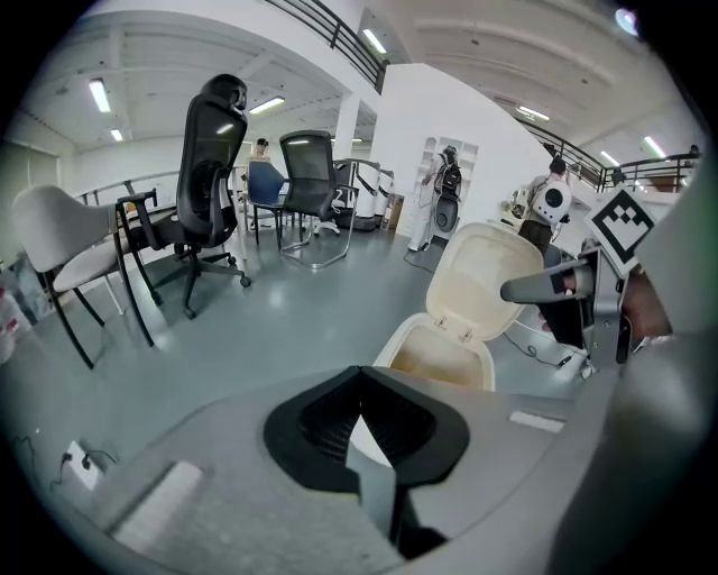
**Question:** In terms of distance to the camera, which is greater: the surface at (x=357, y=334) or the bin at (x=443, y=354)? Reply in plain English.
**Answer:** Measured from the camera, the farther of the surface at (x=357, y=334) and the bin at (x=443, y=354) is the surface at (x=357, y=334).

**Question:** please estimate depth for the surface at (x=502, y=382)
Reply in plain English.
**Answer:** The surface at (x=502, y=382) has a depth from the camera of 0.660 m.

**Question:** What distance separates the surface at (x=390, y=325) from the camera? Reply in plain English.
**Answer:** The picture puts the surface at (x=390, y=325) at a depth of 0.935 m.

**Question:** In terms of distance from the camera, does the surface at (x=406, y=189) exceed the surface at (x=337, y=323)?
**Answer:** Yes.

**Question:** If I'm looking through this camera, how far away is the surface at (x=237, y=289)? Reply in plain English.
**Answer:** The estimated depth of the surface at (x=237, y=289) from the camera is 0.949 m.

**Question:** How far off is the surface at (x=306, y=263) from whoever took this picture? Reply in plain English.
**Answer:** The surface at (x=306, y=263) lies at roughly 1.362 m from the camera.

**Question:** For the log: distance between the surface at (x=237, y=289) and the bin at (x=443, y=354)? Reply in plain English.
**Answer:** The Euclidean distance from the surface at (x=237, y=289) to the bin at (x=443, y=354) measures 1.149 m.

